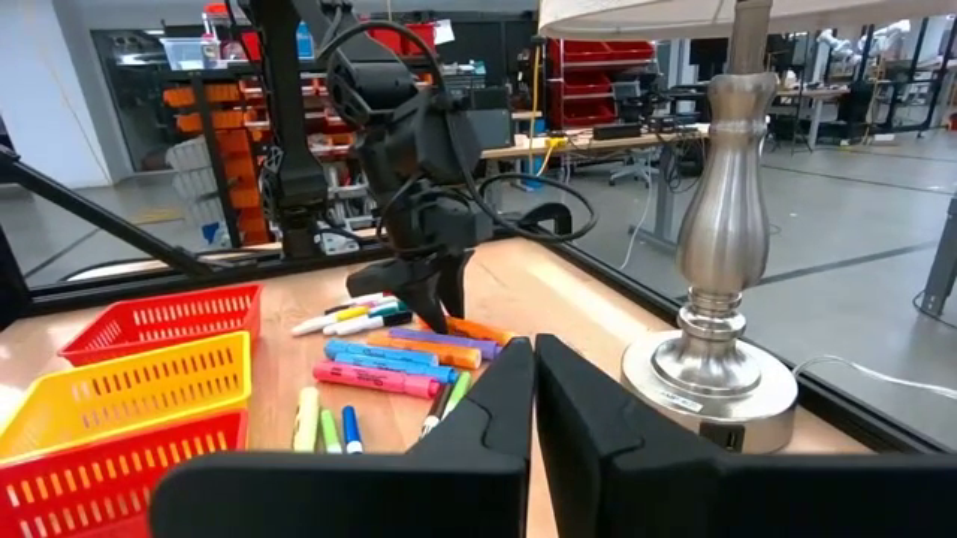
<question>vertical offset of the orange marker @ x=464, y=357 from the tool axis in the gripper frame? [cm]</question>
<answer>down by 17.7 cm</answer>
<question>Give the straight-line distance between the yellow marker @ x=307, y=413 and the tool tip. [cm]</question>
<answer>~32.3 cm</answer>
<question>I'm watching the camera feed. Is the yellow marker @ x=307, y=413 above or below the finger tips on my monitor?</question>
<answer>below</answer>
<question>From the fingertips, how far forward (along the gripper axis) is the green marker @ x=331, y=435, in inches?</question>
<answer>~7.9 in</answer>
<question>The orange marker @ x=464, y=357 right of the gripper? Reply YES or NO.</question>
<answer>NO</answer>
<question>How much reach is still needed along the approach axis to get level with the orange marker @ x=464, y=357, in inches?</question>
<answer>~11.6 in</answer>
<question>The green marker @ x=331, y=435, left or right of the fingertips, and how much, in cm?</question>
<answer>left by 12.5 cm</answer>
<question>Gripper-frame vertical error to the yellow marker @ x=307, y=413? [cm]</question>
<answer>down by 18.3 cm</answer>
